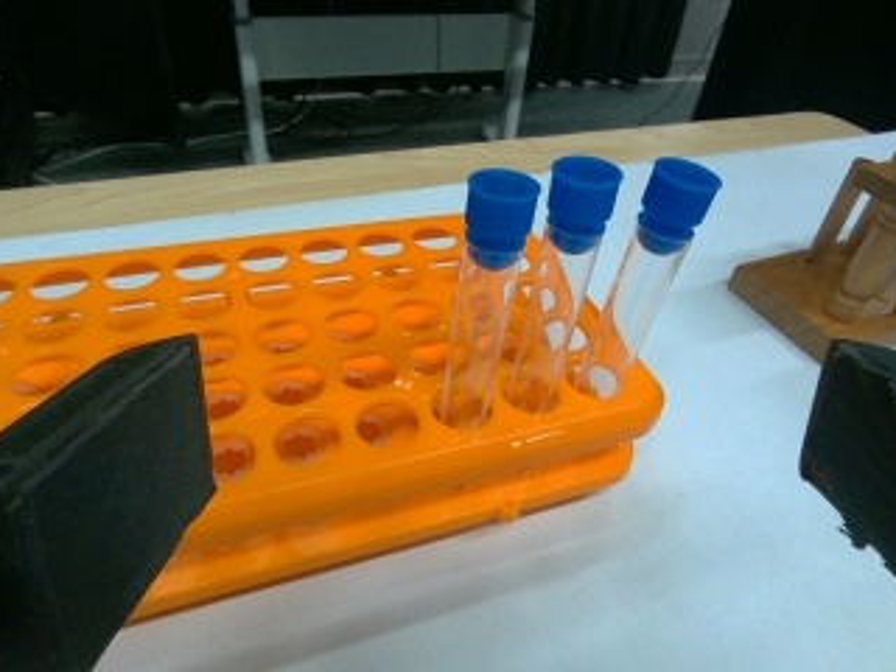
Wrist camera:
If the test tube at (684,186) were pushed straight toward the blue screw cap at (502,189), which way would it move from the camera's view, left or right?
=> left
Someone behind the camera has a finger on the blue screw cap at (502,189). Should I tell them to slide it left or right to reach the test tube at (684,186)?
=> right
